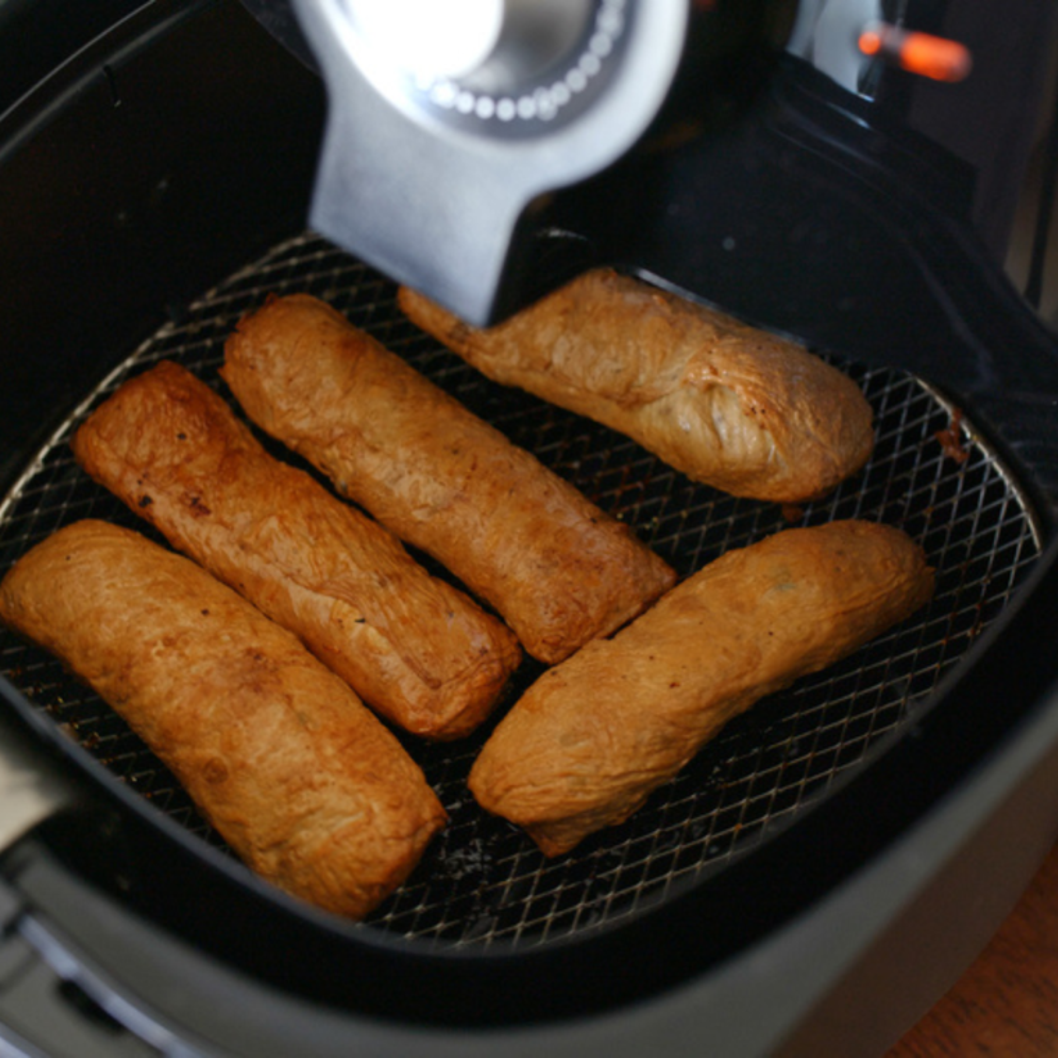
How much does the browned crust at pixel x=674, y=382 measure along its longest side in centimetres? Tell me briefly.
Along its longest axis, the browned crust at pixel x=674, y=382 measures 10.5 centimeters.
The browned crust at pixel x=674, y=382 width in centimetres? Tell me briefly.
The real-world width of the browned crust at pixel x=674, y=382 is close to 3.2 centimeters.
